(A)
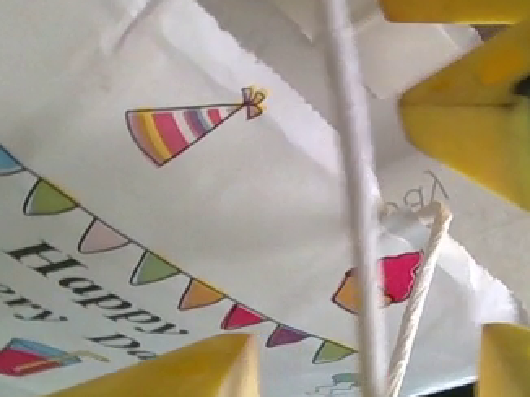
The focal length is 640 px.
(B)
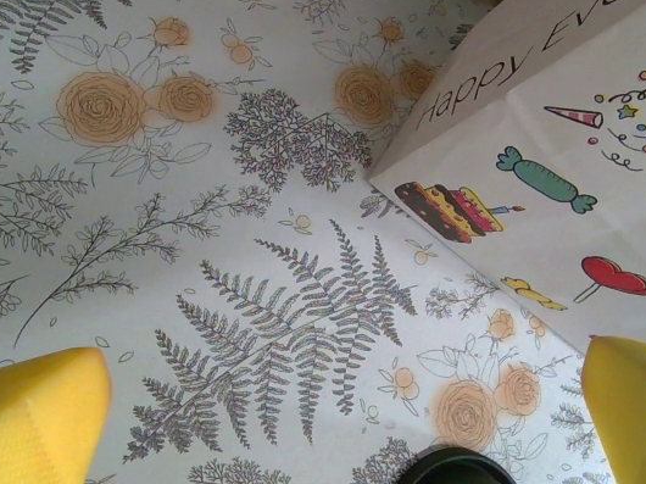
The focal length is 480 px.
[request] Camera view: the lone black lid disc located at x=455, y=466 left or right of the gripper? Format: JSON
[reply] {"answer": "right"}
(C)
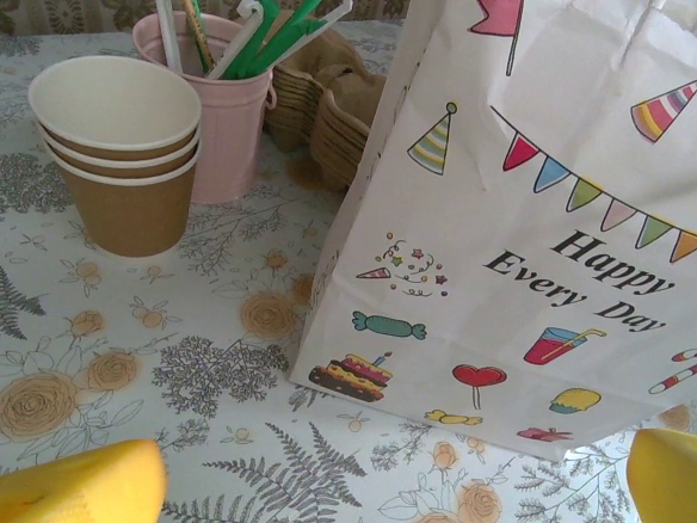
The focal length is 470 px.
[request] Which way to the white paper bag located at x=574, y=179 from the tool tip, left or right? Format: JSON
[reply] {"answer": "right"}
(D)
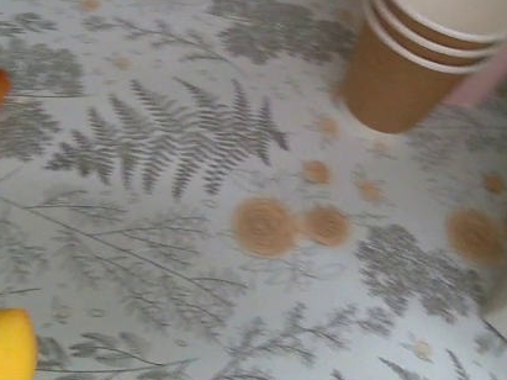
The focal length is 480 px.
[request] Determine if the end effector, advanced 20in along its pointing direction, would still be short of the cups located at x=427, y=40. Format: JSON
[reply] {"answer": false}
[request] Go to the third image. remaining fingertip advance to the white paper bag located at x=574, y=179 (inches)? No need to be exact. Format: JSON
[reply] {"answer_in": 4}
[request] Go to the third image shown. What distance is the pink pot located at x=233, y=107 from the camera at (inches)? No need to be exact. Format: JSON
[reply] {"answer_in": 13}
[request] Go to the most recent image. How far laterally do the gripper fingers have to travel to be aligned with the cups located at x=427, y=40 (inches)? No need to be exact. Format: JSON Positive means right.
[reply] {"right_in": 3}
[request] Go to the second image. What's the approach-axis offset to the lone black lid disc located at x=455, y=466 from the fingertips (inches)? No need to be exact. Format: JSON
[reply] {"answer_in": 3}
